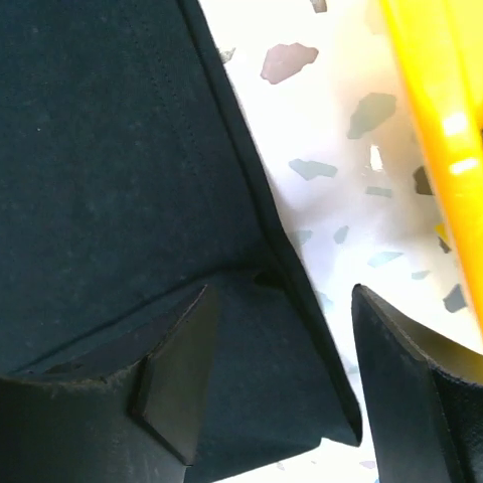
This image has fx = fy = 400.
Should the gripper move to the right or to the left in order to pull away from the black cloth near (114, 195)?
Answer:
right
Does a 8 centimetres forward stroke of the gripper leave the fingertips short of the black cloth near (114, 195)? Return a boolean.
Answer:
false
